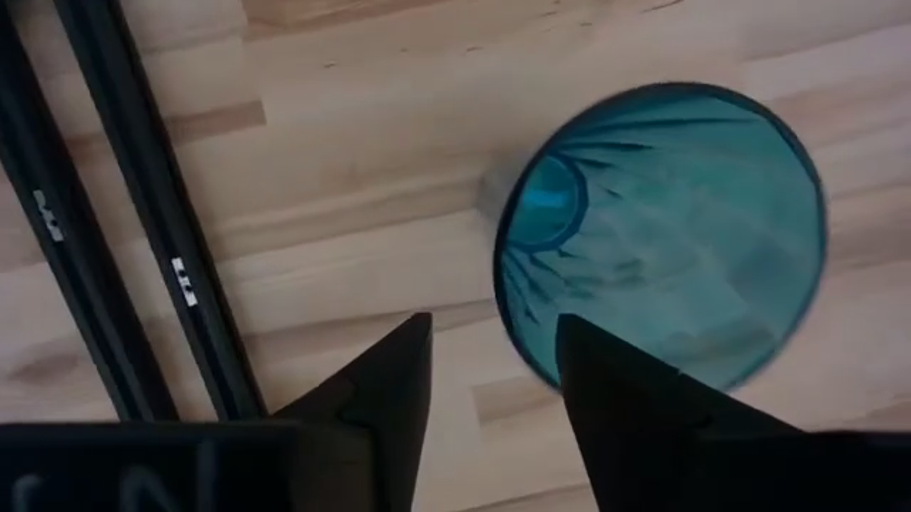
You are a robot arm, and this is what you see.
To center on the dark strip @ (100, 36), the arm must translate left.
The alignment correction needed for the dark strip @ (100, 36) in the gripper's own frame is 18.7 cm left and 8.3 cm up.
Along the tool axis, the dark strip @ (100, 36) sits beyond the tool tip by 15.1 cm.
